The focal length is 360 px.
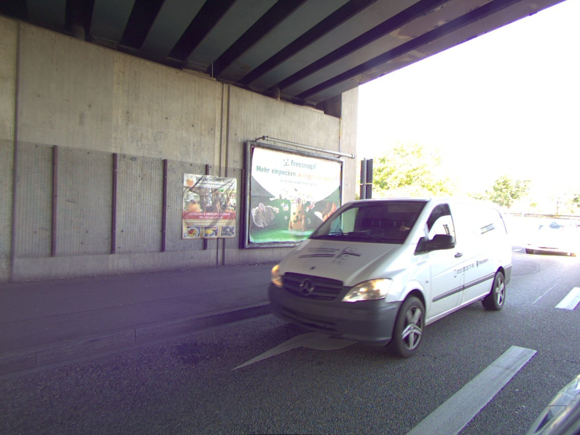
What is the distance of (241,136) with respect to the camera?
9361 mm

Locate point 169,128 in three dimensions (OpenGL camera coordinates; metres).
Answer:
(-2.72, 1.94, -8.07)

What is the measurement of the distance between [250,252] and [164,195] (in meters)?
2.74

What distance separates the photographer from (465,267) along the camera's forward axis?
5128 millimetres

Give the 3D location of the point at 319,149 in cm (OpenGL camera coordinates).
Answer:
(85, 191, -1048)

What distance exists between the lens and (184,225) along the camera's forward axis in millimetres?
8344

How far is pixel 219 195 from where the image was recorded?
352 inches

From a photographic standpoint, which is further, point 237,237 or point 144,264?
point 237,237

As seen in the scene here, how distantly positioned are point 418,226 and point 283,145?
252 inches

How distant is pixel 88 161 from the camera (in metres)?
6.98

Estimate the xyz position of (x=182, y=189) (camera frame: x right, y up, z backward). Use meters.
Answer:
(-2.50, 0.63, -8.31)

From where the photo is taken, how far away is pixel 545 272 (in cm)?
1056

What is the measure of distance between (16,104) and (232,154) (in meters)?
4.49

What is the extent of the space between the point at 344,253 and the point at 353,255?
0.16 m

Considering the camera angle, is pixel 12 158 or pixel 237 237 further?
pixel 237 237

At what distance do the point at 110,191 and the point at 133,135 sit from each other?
4.14ft

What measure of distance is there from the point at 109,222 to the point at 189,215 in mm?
1738

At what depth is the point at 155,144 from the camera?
788 cm

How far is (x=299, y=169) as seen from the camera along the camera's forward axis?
418 inches

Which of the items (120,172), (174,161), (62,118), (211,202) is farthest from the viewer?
(211,202)

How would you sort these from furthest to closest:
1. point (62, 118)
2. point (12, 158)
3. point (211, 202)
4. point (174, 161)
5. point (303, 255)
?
1. point (211, 202)
2. point (174, 161)
3. point (62, 118)
4. point (12, 158)
5. point (303, 255)

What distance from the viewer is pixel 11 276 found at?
6245 millimetres
